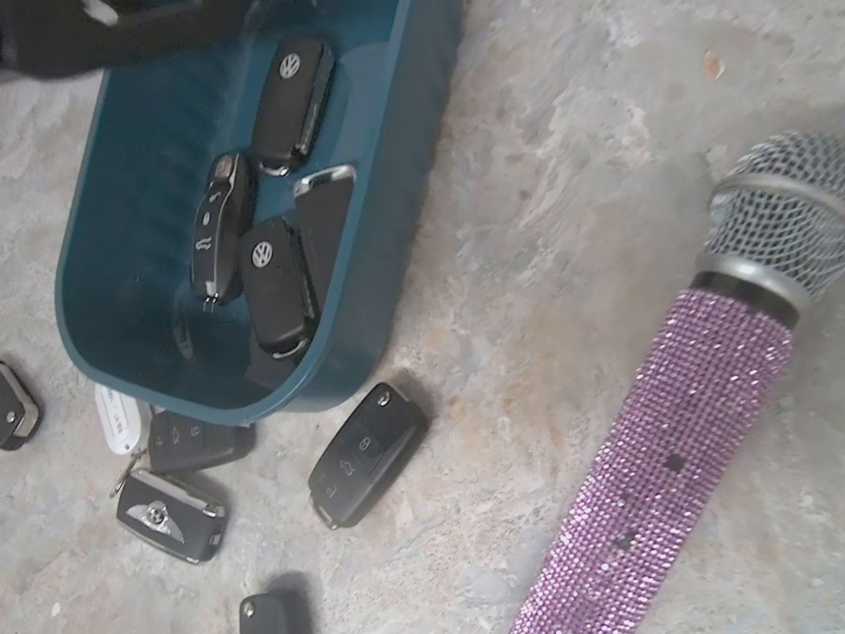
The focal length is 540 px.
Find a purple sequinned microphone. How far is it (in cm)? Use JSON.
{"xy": [794, 205], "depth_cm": 16.5}
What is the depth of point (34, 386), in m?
0.377
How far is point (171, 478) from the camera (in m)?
0.309
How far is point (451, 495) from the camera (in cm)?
25.1
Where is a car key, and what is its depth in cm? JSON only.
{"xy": [381, 433], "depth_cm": 24.9}
